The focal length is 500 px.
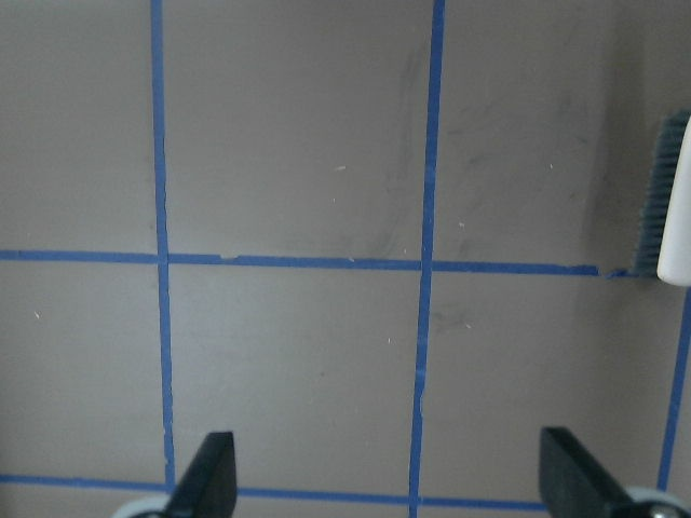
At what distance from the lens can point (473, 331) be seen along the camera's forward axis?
46.6cm

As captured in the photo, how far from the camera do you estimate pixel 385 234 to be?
1.492 ft

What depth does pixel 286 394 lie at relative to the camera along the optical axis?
0.49 m

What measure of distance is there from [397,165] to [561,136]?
0.469 feet

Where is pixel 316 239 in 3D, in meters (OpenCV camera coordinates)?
(-0.028, -0.020, 0.459)

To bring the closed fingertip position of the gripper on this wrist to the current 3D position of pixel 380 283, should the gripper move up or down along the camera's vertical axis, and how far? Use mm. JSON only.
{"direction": "up", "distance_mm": 37}

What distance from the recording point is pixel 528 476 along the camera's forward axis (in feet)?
1.60

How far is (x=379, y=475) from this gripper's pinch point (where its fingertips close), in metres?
0.37

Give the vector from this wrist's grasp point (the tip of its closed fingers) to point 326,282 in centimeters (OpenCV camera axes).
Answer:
(-3.1, -3.8, 30.5)

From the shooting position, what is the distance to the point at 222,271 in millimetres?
468

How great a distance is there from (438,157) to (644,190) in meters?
0.18

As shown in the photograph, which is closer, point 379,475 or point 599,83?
point 599,83

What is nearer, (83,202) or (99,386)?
(83,202)

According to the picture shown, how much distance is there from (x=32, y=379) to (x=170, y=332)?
0.15 metres

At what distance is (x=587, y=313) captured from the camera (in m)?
0.46

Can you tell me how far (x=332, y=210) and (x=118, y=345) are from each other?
24.7 centimetres

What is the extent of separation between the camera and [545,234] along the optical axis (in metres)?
0.45

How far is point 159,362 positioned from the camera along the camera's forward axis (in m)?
0.49

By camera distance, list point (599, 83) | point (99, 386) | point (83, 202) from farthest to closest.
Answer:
point (99, 386) → point (83, 202) → point (599, 83)

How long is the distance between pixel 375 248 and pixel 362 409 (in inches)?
6.21

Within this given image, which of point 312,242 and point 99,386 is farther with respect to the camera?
point 99,386

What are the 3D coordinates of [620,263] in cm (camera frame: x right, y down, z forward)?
(24.5, 0.3, 44.8)

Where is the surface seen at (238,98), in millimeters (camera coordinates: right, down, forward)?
(-96, -143, 441)

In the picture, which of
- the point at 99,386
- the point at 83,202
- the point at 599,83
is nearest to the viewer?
the point at 599,83

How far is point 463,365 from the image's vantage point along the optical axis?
1.549 ft

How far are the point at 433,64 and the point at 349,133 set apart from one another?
9.2 centimetres

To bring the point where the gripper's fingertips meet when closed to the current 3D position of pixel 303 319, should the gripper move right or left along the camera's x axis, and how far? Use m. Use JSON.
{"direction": "left", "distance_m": 0.053}
